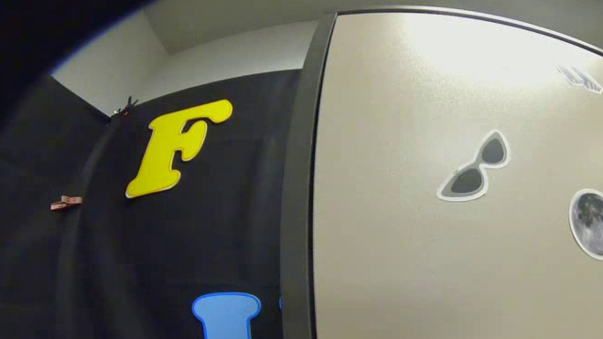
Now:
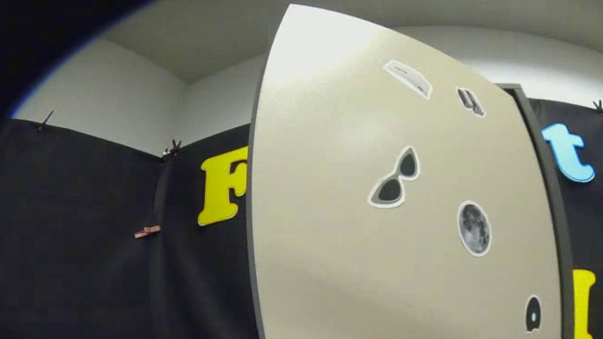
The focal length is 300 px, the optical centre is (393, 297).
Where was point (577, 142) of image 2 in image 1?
hidden
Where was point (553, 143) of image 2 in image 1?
hidden
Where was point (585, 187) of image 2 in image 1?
hidden
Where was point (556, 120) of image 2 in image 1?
hidden
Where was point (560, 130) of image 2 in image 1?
hidden
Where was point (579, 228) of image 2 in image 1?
hidden
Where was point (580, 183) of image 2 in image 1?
hidden
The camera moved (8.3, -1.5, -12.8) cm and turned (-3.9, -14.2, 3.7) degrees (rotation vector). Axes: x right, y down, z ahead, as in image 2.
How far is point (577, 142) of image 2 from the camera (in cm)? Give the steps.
In image 1: hidden, so can't triangulate
Estimated depth ≈ 77.0 cm
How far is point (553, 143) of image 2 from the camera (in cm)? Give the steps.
In image 1: hidden, so can't triangulate
Estimated depth ≈ 77.6 cm
